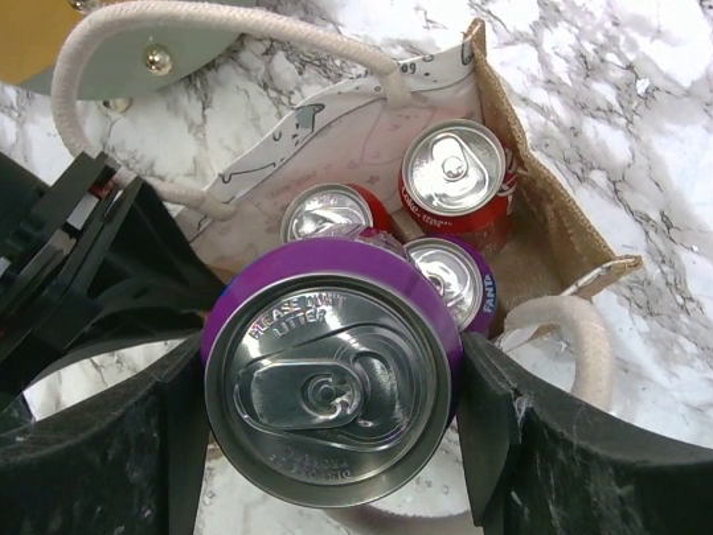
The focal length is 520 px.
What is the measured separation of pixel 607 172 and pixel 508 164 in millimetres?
139

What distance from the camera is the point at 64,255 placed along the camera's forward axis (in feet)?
0.582

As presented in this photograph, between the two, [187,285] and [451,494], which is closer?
[187,285]

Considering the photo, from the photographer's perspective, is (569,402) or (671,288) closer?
(569,402)

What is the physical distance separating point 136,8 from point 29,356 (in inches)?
5.55

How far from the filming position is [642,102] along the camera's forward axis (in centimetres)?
36.5

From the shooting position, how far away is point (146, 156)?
47.7 centimetres

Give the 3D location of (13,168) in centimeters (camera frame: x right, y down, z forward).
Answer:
(-12.6, -3.6, 19.1)

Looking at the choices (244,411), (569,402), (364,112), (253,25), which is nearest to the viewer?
(569,402)

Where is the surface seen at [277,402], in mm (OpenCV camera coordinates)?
(-18, 30, 115)

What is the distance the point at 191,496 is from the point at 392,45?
396 mm

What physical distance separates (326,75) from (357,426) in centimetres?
38.0

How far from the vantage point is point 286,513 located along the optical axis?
38.4 cm

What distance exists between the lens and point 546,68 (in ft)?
1.275

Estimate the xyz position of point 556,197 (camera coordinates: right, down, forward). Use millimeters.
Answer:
(91, -32, 237)

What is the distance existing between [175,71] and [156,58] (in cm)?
3.0

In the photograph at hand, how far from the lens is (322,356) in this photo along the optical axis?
114 millimetres

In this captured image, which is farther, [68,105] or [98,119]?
[98,119]

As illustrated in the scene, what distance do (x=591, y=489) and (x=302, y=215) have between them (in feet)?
0.814

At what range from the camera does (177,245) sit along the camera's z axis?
252 mm

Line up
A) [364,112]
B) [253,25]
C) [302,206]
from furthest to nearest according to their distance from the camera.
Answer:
[302,206] → [364,112] → [253,25]

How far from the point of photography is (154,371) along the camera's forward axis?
110mm

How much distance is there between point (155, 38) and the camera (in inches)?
15.87
